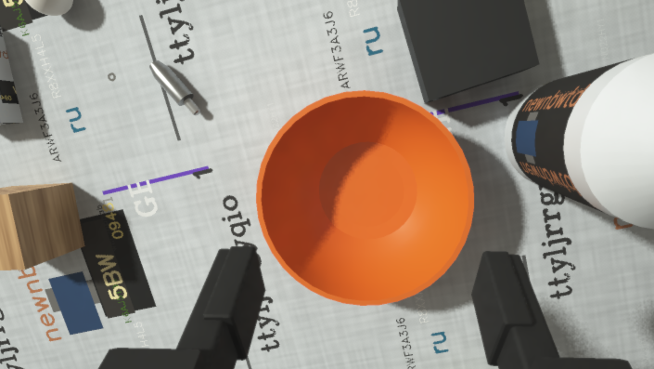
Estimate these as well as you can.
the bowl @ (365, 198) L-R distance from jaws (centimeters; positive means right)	-0.4
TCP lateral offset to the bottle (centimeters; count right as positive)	8.7
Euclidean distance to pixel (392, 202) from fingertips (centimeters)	13.4
